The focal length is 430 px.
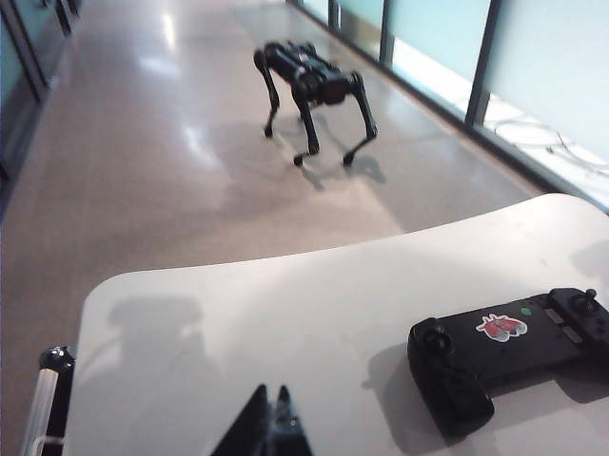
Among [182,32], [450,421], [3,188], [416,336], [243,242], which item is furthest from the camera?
[182,32]

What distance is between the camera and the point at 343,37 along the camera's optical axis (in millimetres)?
3591

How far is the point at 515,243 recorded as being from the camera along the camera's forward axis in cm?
58.6

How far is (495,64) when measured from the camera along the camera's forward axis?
81.04 inches

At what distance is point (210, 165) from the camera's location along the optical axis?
82.86 inches

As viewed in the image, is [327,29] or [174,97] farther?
[327,29]

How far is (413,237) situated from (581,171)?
175.3 cm

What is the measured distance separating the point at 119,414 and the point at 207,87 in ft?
9.048

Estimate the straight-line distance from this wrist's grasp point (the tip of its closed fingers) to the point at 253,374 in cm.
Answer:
35.7

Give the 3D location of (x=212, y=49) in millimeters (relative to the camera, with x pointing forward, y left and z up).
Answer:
(3476, 801, 1440)

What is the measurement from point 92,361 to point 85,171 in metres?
1.876

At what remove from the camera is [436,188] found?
1938 mm

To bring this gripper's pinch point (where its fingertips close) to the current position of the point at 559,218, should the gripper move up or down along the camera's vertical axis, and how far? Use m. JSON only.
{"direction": "up", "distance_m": 0.054}

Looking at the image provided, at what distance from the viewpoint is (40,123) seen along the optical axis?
247.1 cm

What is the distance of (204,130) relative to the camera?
7.838 feet

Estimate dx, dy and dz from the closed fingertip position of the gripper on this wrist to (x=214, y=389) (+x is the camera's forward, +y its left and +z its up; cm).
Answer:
(32.5, 8.6, -11.8)

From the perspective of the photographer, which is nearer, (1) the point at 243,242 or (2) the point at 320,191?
(1) the point at 243,242

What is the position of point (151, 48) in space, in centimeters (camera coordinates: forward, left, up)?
(347.4, 128.7, 144.5)

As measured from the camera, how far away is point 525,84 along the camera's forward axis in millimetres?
1917

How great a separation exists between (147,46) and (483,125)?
2.744 meters

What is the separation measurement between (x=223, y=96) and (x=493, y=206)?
1.789 meters

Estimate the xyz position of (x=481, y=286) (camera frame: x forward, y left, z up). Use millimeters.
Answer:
(526, -205, -70)

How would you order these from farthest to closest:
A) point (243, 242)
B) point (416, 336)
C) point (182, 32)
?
point (182, 32), point (243, 242), point (416, 336)

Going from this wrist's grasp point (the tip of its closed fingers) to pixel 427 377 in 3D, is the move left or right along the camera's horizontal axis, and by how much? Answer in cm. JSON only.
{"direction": "right", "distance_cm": 11.5}

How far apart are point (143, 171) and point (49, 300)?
813 millimetres

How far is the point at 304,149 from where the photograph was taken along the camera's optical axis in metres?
2.220

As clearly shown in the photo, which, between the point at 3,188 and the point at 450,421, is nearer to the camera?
the point at 450,421
